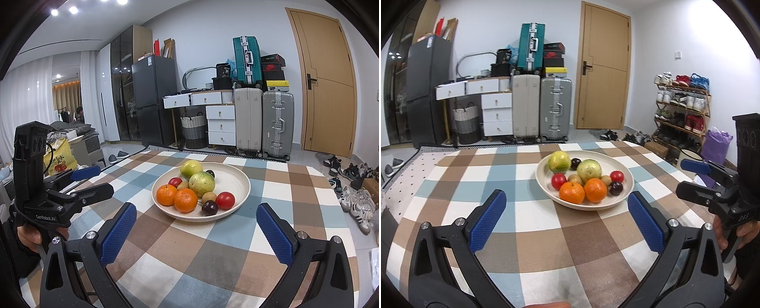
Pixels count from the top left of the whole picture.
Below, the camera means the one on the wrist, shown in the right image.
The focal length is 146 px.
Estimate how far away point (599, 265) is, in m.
0.153
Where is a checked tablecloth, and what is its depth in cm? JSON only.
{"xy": [528, 234], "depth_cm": 19.7}
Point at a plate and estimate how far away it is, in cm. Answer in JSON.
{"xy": [627, 184], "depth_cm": 31.1}
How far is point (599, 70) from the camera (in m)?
2.146
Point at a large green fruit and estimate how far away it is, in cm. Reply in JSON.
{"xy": [589, 170], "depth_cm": 29.9}
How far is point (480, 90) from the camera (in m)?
1.455
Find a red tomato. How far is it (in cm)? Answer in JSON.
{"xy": [558, 181], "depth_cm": 29.3}
